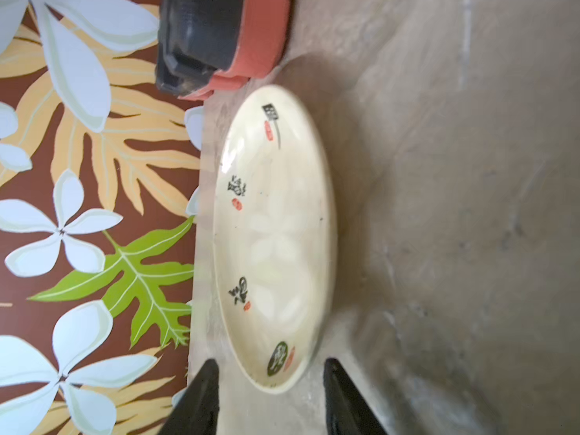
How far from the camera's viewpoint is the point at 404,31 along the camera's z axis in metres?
0.091

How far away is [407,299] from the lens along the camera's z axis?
87 mm

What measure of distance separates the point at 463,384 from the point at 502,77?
2.84 inches

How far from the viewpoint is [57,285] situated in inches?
14.06

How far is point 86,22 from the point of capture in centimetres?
31.1

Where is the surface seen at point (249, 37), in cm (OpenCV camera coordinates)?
(-2.1, -8.6, 13.6)

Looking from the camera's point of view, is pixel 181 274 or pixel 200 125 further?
pixel 181 274

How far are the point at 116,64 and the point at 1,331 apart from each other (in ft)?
1.257

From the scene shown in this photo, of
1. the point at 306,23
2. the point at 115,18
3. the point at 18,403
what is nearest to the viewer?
the point at 306,23

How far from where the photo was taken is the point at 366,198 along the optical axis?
0.102 meters

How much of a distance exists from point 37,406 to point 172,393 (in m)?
0.211

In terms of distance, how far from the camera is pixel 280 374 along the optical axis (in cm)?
12.1

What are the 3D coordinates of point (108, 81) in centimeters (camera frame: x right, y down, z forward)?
(-24.3, -16.9, 33.5)

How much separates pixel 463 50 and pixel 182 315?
0.512 metres

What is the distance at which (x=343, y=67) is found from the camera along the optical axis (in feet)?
0.379

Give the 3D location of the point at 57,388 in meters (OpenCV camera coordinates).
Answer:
(-0.376, 0.258, 0.388)

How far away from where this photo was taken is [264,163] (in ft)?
0.563

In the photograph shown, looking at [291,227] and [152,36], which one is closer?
[291,227]

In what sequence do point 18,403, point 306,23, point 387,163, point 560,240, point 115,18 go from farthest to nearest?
point 18,403 > point 115,18 > point 306,23 > point 387,163 > point 560,240

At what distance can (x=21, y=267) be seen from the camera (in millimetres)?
330

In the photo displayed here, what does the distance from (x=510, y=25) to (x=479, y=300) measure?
0.202ft

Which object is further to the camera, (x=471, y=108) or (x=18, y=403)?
(x=18, y=403)

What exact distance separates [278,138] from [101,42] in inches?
13.15
